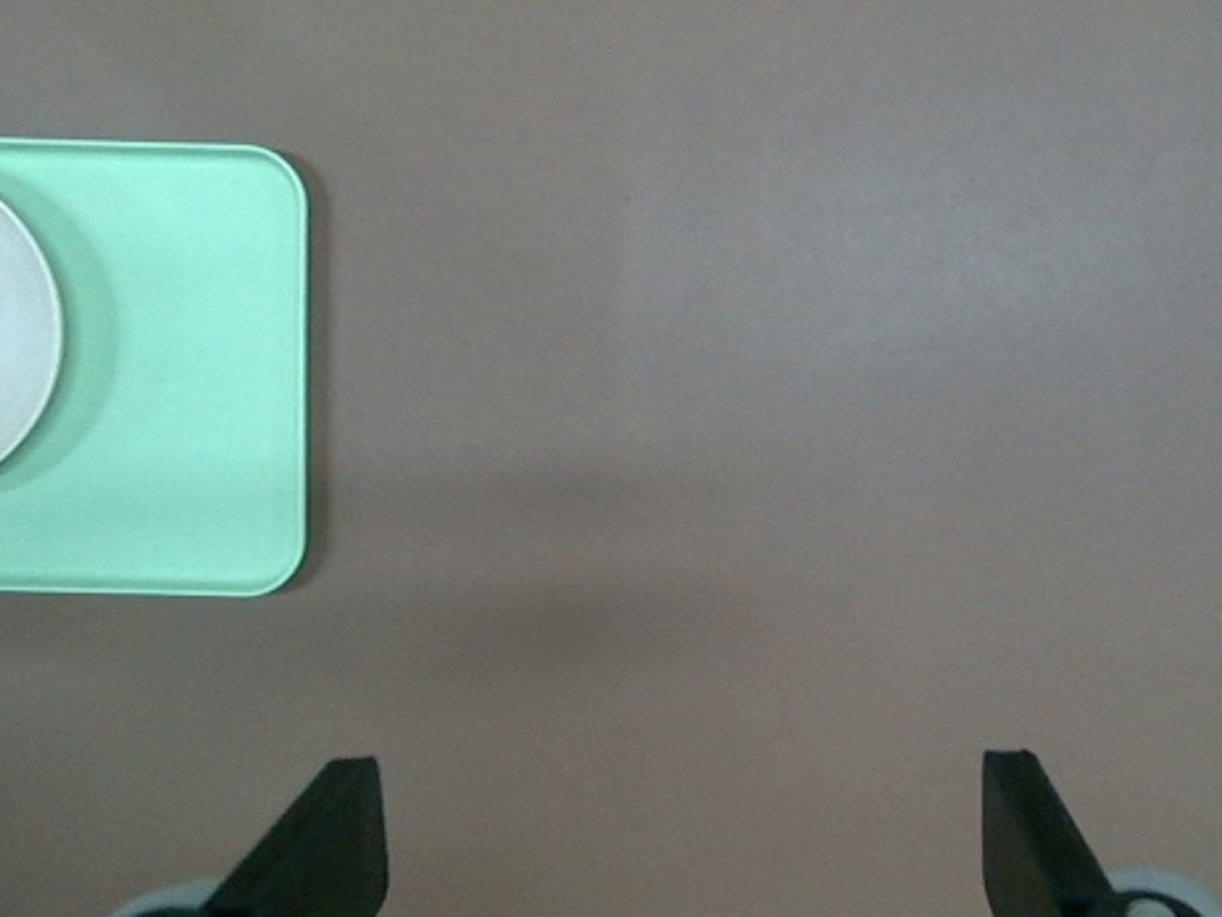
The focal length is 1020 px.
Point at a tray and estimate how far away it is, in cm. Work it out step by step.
Pixel: (156, 480)
Opposite edges: (105, 143), (105, 591)
Span in the image = 591 - 143 = 448 px
True span ≈ 26.7 cm
Distance from the camera = focal length * true span / span in the image = 1020 * 26.7 / 448 = 60.8 cm
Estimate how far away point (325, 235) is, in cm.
60.1
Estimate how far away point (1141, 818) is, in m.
0.63
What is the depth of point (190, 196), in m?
0.60
